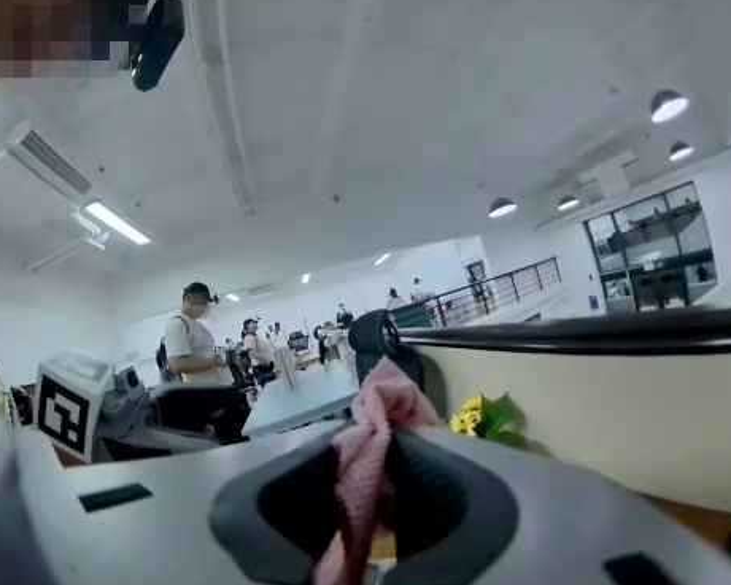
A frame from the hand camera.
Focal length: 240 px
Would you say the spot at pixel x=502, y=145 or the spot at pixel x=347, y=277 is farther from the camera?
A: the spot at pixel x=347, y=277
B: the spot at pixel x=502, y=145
A
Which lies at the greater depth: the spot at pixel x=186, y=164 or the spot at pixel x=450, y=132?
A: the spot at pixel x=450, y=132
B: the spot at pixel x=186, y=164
A
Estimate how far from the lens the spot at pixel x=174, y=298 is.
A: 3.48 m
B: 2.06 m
A
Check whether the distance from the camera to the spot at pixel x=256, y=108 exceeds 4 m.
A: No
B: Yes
A
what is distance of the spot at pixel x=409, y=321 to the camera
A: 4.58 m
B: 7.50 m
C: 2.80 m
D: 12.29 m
A
